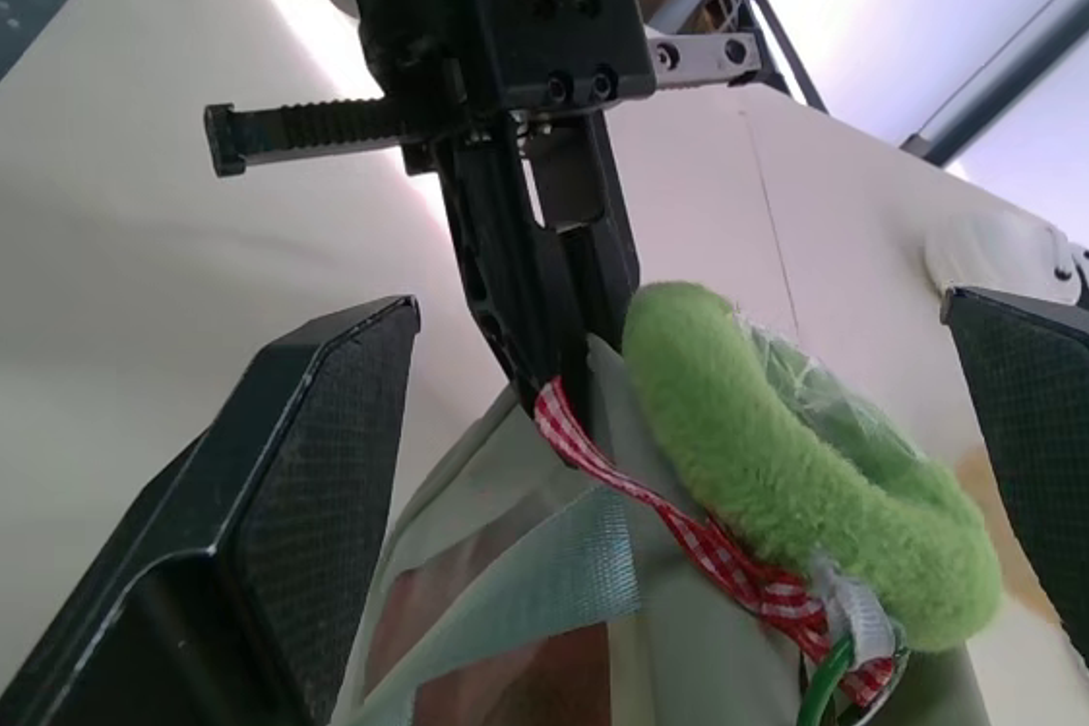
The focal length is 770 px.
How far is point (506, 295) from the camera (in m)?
0.147
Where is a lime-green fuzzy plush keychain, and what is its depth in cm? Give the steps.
Location: (795, 461)
Edges: (624, 339), (993, 613)
Apparent size = sqrt((993 - 624)^2 + (613 - 339)^2) = 460 px
Real size: about 6.1 cm
Distance from the camera = focal length * real size / apparent size = 770 * 6.1 / 460 = 10.2 cm
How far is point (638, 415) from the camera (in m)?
0.121
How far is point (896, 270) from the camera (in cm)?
56.4
